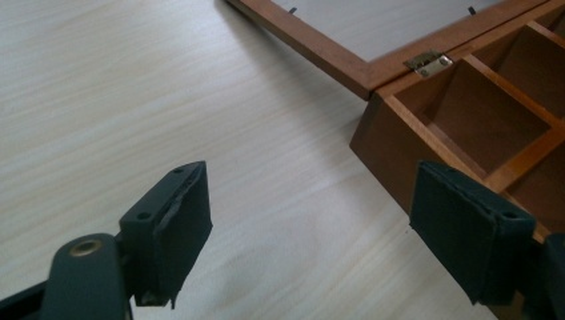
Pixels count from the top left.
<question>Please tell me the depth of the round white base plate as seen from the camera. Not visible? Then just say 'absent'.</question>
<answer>absent</answer>
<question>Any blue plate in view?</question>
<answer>No</answer>
